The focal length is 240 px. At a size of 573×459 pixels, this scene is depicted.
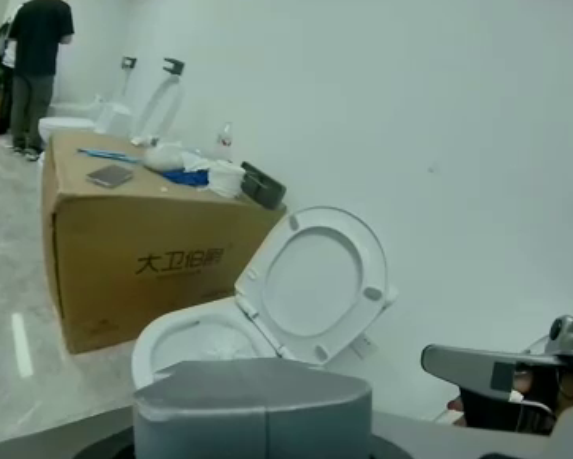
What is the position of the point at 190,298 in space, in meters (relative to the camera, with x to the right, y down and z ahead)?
(-0.388, 0.276, 0.892)

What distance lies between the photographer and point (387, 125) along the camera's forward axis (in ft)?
2.665

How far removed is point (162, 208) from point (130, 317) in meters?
0.441

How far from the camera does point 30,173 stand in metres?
1.256

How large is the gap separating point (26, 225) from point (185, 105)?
123.8 cm

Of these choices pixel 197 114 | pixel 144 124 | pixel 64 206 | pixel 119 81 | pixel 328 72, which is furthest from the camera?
pixel 119 81

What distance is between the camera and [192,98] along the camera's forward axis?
1.420 metres

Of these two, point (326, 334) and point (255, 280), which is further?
point (255, 280)

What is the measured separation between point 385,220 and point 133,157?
2.900ft

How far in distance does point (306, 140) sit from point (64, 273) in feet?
3.103

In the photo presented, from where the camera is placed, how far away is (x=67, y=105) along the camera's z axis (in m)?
1.913

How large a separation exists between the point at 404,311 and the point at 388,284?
0.326m

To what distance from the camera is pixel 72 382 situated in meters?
0.487

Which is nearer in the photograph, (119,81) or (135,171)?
(135,171)

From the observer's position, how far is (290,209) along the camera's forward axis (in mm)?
1010

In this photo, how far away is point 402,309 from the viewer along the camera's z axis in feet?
2.500

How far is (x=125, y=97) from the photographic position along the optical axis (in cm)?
213.2

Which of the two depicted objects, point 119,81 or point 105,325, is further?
point 119,81

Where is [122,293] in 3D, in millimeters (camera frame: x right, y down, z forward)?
(-507, 187, 615)

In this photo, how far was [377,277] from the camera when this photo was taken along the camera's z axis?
0.530 metres

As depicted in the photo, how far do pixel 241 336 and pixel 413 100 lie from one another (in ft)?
3.138

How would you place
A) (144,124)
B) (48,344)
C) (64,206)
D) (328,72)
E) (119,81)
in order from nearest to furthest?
(64,206) < (48,344) < (328,72) < (144,124) < (119,81)

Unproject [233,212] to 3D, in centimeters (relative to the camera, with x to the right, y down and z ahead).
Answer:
(-17.7, -5.9, 80.4)
